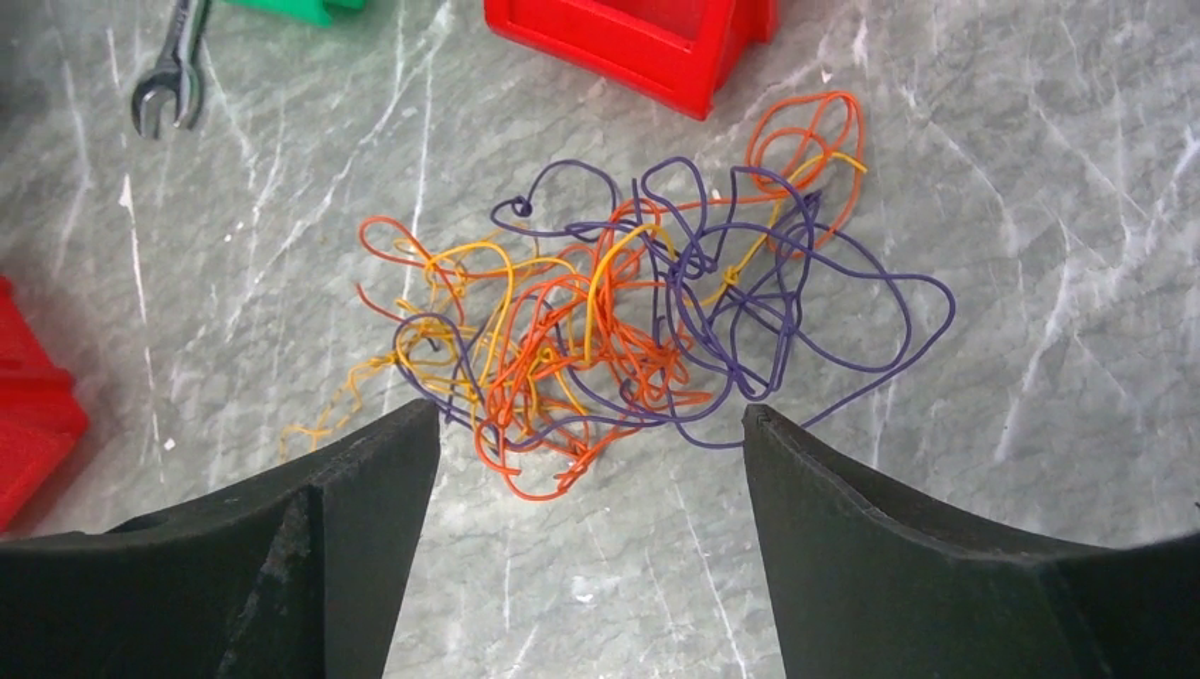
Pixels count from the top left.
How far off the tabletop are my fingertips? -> 127mm.
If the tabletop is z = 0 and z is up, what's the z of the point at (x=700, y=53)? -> 49mm.
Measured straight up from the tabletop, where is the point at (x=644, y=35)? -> 47mm.
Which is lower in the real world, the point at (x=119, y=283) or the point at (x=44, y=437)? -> The point at (x=119, y=283).
